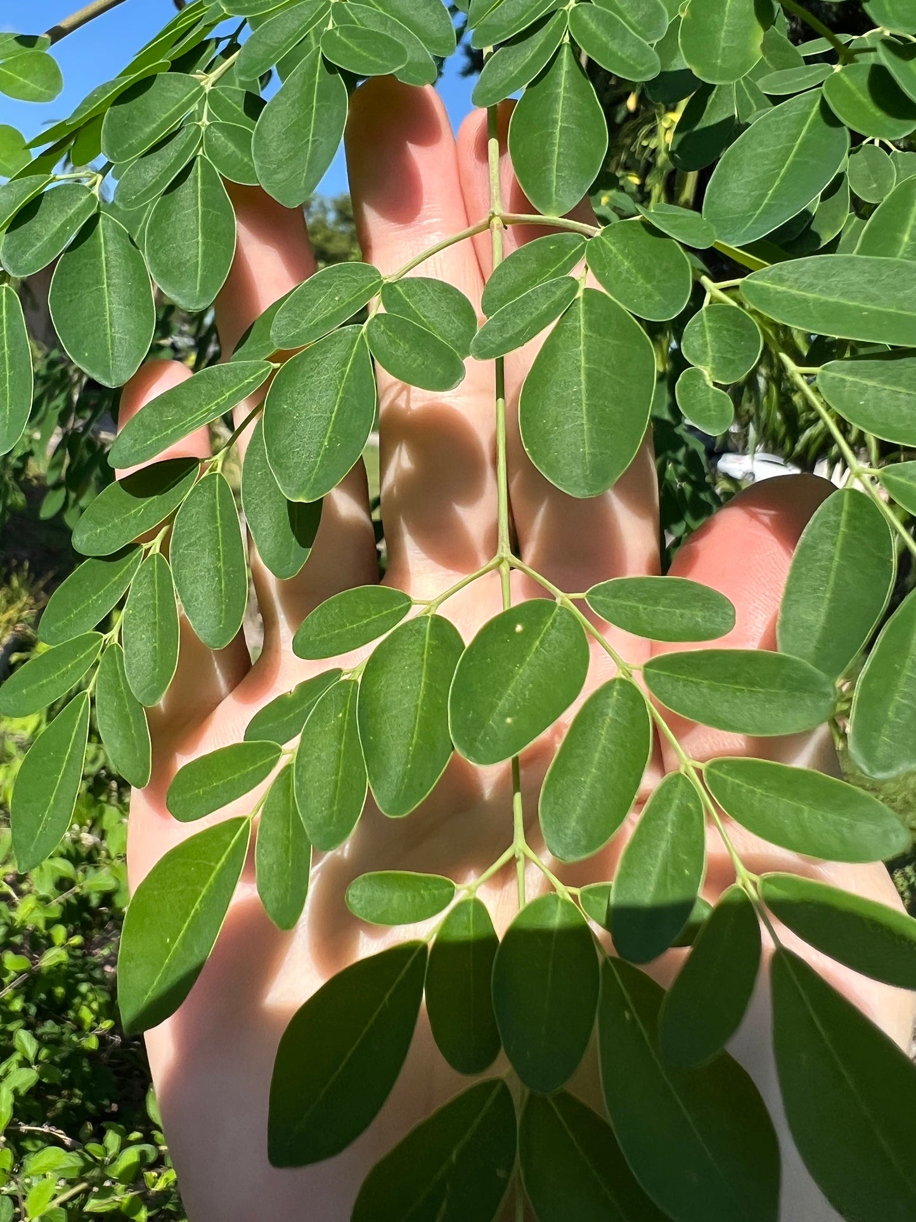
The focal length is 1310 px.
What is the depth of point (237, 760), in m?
0.198
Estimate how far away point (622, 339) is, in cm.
18.6
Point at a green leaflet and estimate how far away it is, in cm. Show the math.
Location: (176, 921)
Edges: (125, 1029), (227, 819)
Size in pixels = √((227 − 125)² + (1029 − 819)²) = 233 px
True size ≈ 3.4 cm
Distance = focal length × true size ÷ size in pixels = 1310 × 3.4 ÷ 233 = 19.1 cm
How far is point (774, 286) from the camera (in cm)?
19.3
